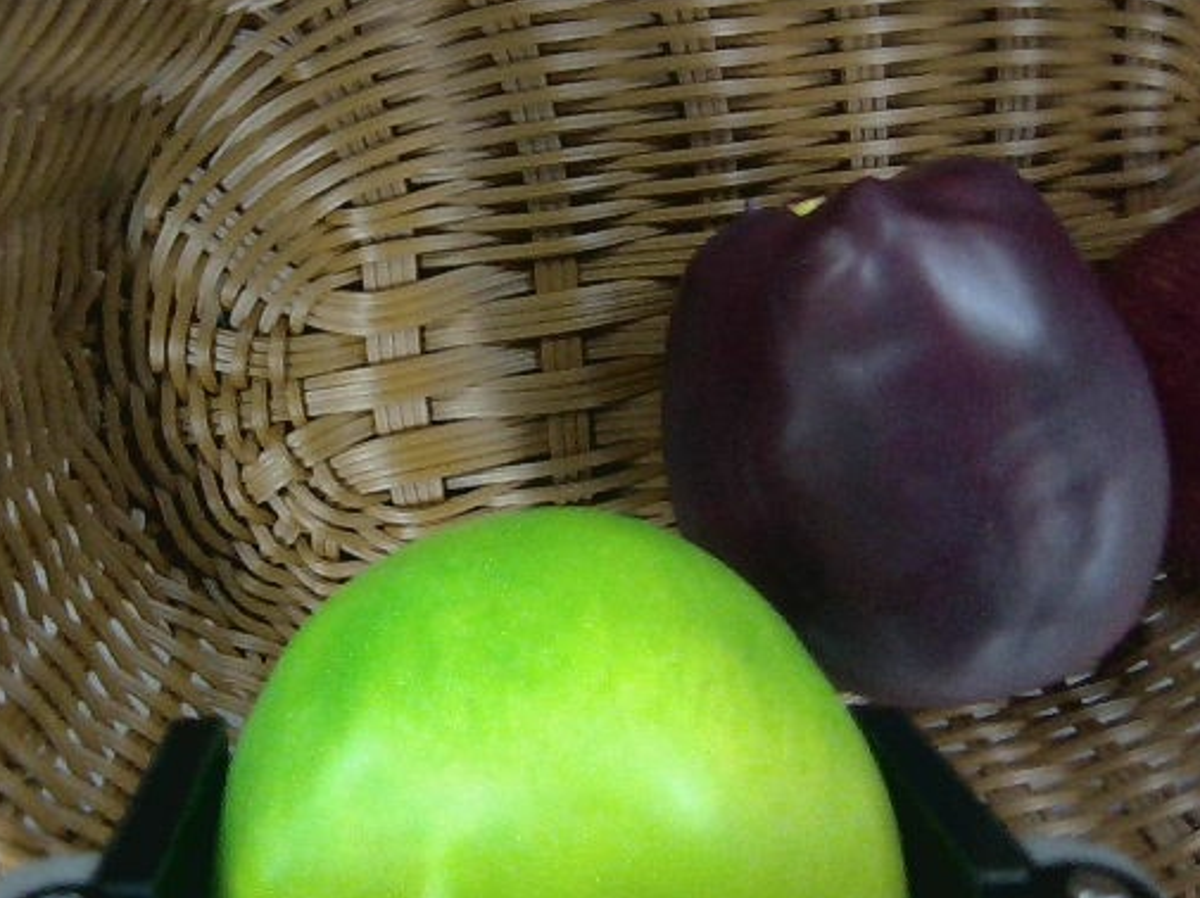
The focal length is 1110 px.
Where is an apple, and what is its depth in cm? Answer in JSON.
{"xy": [547, 716], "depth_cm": 12.2}
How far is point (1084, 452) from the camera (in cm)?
16.2
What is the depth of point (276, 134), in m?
0.208
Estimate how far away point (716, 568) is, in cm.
14.5
